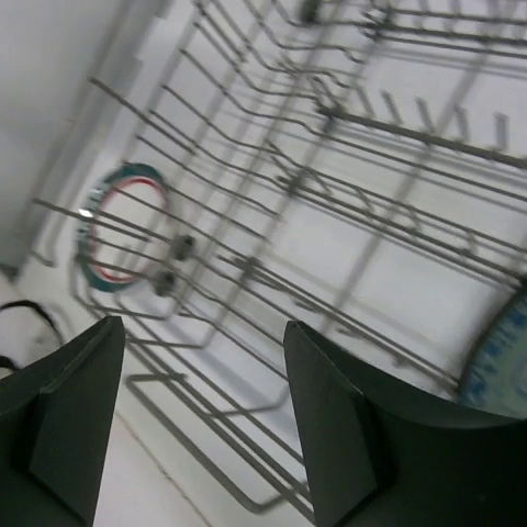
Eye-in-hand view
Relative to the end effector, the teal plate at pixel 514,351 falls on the right.
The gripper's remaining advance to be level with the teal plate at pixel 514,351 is 0.075 m.
